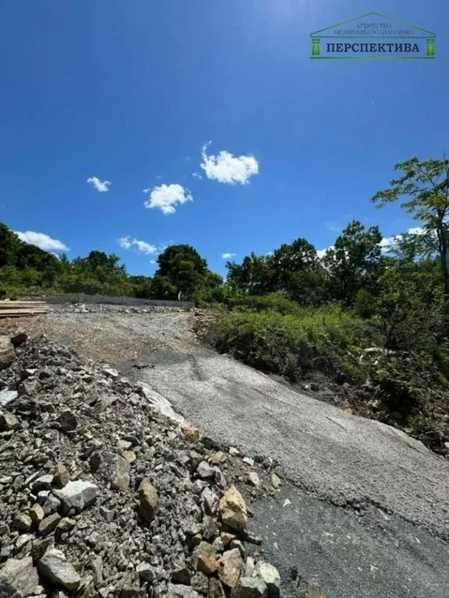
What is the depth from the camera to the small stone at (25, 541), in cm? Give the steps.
Edge pixels: (15, 548), (33, 535)
True size across the view ~ 9.7 cm
Size in the image = sqrt((33 - 15)**2 + (548 - 535)**2) = 22 px
Focal length ~ 270 px
Depth = focal length * true size / size in the image = 270 * 9.7 / 22 = 119.0 cm
